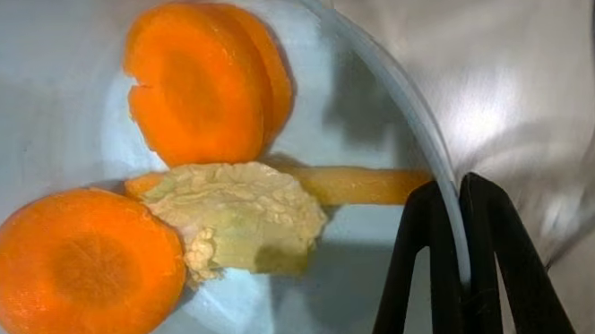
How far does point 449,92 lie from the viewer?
57.1 cm

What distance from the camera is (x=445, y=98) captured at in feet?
1.871

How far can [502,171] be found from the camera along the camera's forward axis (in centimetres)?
57.1

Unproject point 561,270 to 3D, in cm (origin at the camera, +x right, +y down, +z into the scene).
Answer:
(28.2, 11.0, 57.5)

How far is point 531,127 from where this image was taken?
22.58 inches

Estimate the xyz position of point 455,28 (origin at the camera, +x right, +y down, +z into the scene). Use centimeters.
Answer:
(15.8, -13.8, 57.0)

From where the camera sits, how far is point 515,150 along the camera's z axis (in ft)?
1.883

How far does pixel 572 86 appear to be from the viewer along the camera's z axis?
57.4 cm

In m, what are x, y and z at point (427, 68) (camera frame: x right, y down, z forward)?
(0.130, -0.097, 0.569)

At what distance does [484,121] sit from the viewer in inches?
22.43

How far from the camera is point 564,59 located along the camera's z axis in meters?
0.573

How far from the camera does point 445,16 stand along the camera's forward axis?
0.570 metres
